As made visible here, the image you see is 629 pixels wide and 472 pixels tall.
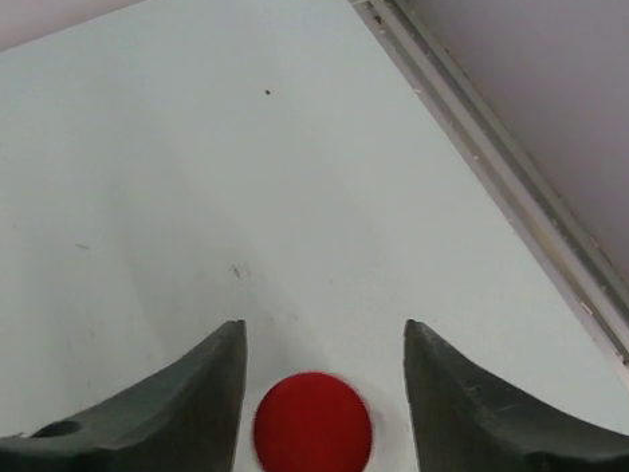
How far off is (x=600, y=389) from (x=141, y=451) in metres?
0.306

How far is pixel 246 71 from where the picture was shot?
395mm

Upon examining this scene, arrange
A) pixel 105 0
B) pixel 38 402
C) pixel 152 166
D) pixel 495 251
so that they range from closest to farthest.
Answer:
pixel 38 402 → pixel 495 251 → pixel 152 166 → pixel 105 0

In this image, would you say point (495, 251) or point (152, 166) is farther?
point (152, 166)

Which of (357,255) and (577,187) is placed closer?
(357,255)

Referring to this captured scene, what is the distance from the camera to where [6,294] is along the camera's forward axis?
0.319 meters

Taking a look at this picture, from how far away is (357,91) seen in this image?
38.9cm

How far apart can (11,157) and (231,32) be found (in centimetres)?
18.1

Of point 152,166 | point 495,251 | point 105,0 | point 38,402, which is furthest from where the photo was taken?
point 105,0

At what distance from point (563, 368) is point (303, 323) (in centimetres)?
15.8

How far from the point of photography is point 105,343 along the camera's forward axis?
307 millimetres

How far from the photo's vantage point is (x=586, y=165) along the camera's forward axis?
36.2 centimetres

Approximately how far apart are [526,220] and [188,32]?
0.285 m

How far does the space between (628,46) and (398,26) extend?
0.627 feet

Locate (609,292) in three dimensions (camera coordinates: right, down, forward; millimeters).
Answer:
(194, 37, 336)

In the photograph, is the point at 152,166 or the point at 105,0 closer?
the point at 152,166

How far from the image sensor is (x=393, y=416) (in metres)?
0.290

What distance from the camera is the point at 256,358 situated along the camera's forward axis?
0.996 feet

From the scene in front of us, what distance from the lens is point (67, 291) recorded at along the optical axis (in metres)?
0.320

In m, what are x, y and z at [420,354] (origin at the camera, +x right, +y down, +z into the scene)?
(0.024, 0.027, 0.118)

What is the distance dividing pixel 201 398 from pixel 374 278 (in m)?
0.238

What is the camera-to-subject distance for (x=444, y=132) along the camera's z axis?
384mm

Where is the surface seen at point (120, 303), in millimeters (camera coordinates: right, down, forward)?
(-118, 41, 318)
